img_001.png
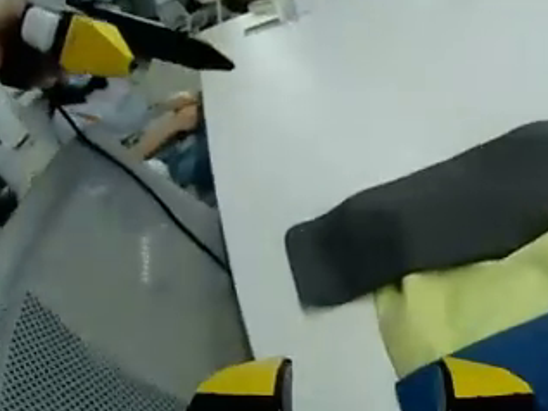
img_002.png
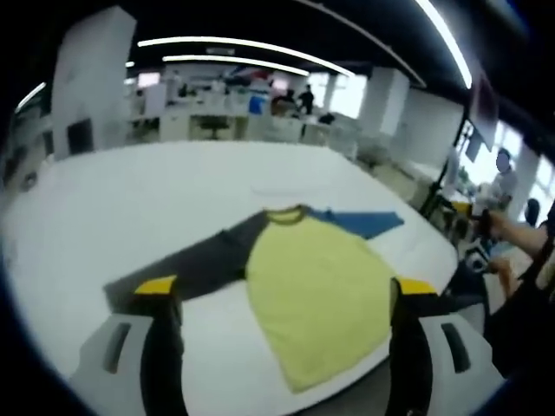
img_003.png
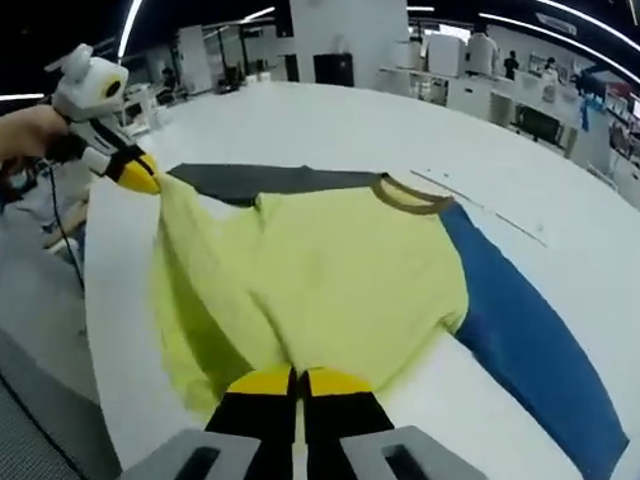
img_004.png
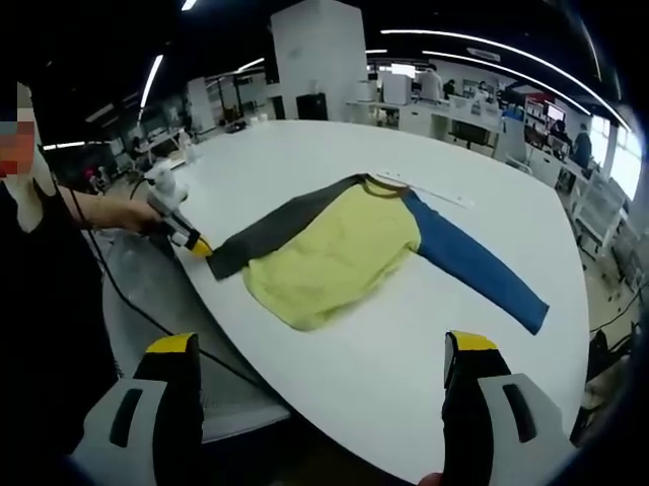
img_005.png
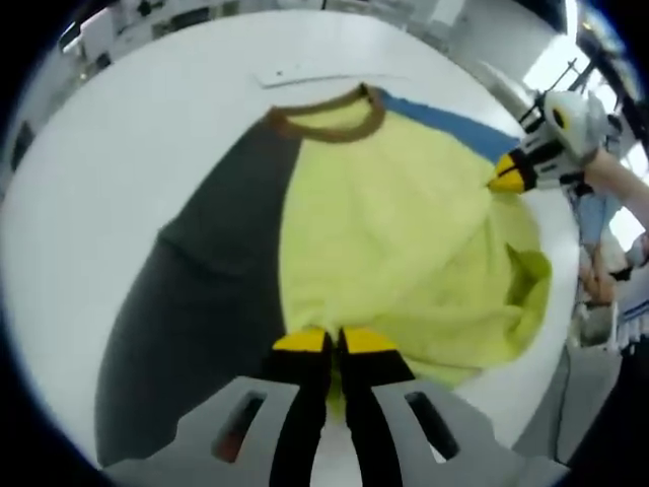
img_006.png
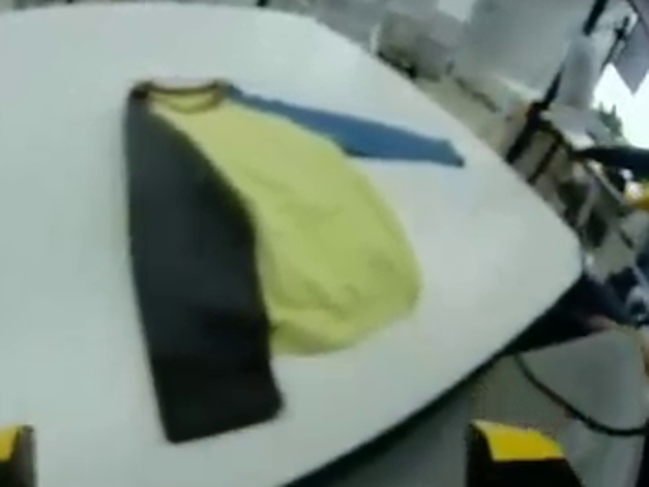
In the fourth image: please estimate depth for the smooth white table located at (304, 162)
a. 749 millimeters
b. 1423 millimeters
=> a
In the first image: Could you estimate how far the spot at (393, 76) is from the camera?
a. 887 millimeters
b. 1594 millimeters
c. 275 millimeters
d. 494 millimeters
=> d
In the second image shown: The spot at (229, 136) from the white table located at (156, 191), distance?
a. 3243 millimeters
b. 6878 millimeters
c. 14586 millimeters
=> a
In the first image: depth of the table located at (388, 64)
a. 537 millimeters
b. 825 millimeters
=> a
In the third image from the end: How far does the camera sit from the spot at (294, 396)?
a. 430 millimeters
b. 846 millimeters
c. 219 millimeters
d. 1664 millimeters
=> c
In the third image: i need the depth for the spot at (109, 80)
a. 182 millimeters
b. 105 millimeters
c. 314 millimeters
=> a
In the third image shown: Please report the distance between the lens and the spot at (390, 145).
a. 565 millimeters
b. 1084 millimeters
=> a
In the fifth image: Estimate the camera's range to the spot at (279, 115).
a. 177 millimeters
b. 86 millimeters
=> a
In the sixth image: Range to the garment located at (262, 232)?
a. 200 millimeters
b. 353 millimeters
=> b
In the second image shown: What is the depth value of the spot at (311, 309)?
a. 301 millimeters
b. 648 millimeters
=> a
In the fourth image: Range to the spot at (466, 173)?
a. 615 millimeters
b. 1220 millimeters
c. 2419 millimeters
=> a
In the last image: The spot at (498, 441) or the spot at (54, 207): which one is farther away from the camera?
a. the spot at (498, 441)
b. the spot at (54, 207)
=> b
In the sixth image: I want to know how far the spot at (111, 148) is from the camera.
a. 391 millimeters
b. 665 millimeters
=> a
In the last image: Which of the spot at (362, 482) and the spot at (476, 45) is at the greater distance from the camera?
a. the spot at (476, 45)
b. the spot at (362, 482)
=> a
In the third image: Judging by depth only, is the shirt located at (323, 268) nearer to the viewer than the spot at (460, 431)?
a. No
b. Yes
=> a
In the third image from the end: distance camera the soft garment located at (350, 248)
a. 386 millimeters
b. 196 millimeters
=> a
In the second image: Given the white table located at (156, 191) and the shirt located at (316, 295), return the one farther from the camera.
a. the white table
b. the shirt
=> a
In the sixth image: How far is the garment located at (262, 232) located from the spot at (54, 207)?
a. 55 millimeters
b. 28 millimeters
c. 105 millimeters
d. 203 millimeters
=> d
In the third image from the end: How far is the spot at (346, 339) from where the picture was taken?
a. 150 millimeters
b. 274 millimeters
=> b
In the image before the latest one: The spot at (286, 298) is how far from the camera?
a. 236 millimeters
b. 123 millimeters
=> b
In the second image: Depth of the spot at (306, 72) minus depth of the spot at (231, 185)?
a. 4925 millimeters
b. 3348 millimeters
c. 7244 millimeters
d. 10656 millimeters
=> a
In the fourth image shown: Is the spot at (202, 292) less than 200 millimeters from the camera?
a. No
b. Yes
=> a
